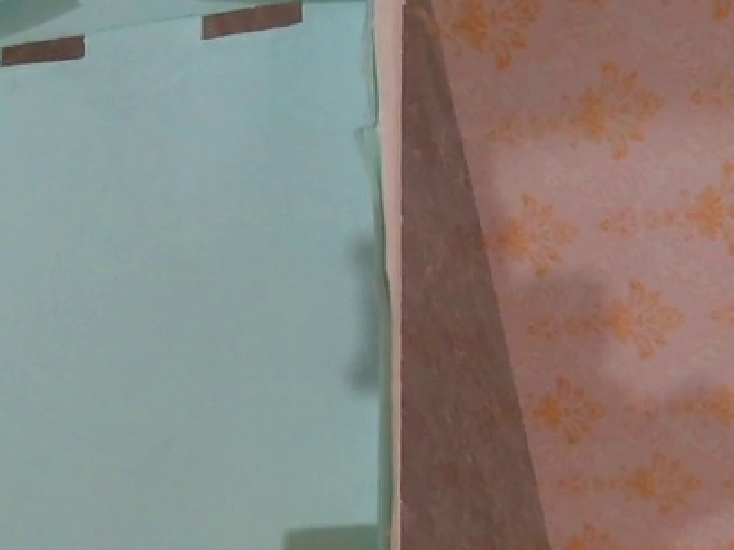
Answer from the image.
How far is the spot at pixel column 547, row 210 away from the spot at pixel column 664, row 201 in inches? Leave out the unit. Answer: 2.9
Depth check: which is nearer the camera, the spot at pixel column 579, row 469 or the spot at pixel column 440, row 273? Answer: spot at pixel column 440, row 273
How far are the spot at pixel column 570, row 493 and the spot at pixel column 579, row 469 from each other in inches? Leave out the unit. Answer: 1.0
Depth check: which is nearer the camera, the spot at pixel column 664, row 201 or the spot at pixel column 570, row 493? Answer: spot at pixel column 664, row 201
Of the spot at pixel column 572, row 547 and the spot at pixel column 668, row 197, which one is farther from the camera? Answer: spot at pixel column 572, row 547
